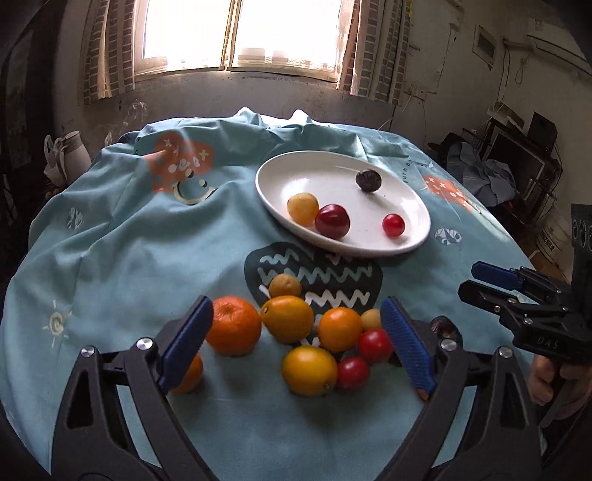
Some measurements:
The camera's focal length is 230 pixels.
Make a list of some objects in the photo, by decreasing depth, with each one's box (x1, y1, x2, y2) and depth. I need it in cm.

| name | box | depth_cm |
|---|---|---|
| white oval plate | [255, 151, 430, 258] | 38.4 |
| dark dried date | [355, 169, 382, 193] | 35.0 |
| red cherry tomato | [382, 214, 405, 238] | 27.0 |
| yellow round fruit | [287, 193, 319, 226] | 25.8 |
| red cherry tomato | [314, 204, 350, 239] | 24.3 |
| yellow round fruit | [268, 273, 302, 298] | 19.3 |
| yellow round fruit | [361, 309, 381, 331] | 17.9 |
| yellow round fruit | [318, 307, 363, 353] | 16.2 |
| yellow round fruit | [260, 296, 314, 344] | 16.0 |
| red cherry tomato | [358, 328, 393, 363] | 14.8 |
| red cherry tomato | [336, 357, 370, 391] | 13.7 |
| yellow round fruit | [282, 346, 337, 397] | 12.7 |

